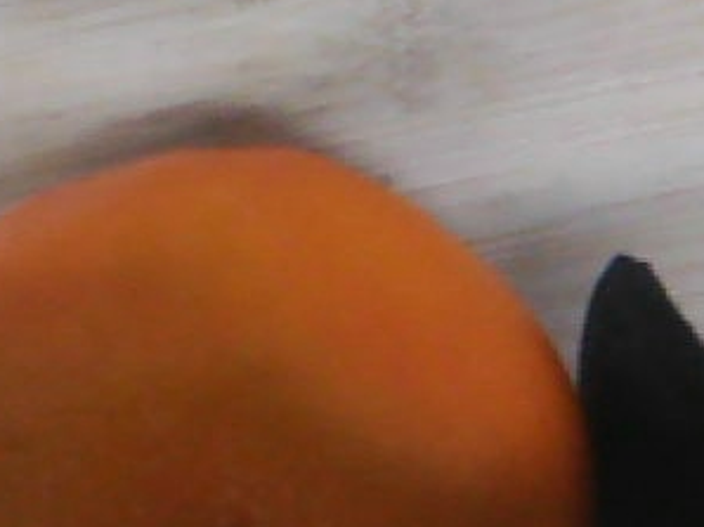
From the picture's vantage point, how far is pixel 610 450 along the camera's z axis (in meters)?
0.113

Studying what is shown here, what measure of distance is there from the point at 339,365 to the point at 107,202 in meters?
0.030

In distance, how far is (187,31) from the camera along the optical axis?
15.0 centimetres

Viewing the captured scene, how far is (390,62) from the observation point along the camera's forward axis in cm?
15.4

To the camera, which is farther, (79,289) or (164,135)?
(164,135)

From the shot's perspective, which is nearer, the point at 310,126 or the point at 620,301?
the point at 620,301

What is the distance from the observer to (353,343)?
0.104 m

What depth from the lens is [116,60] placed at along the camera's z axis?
0.490ft

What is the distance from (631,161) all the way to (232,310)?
0.076 m

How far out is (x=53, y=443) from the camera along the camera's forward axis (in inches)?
3.89

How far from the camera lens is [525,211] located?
158mm

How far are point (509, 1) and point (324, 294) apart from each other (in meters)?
0.067

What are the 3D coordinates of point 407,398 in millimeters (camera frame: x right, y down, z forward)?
(5, 12, 104)

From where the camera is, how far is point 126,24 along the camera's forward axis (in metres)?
0.149

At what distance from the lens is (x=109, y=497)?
0.097 metres

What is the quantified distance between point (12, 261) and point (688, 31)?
9.7cm

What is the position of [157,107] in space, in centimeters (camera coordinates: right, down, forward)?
(-2.6, -2.0, 15.0)

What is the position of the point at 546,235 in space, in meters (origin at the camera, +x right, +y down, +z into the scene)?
(0.026, -0.004, 0.158)

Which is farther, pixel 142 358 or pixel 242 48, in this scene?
pixel 242 48

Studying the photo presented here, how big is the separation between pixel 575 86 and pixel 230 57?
0.152 ft

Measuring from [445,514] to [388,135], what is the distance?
0.215 ft
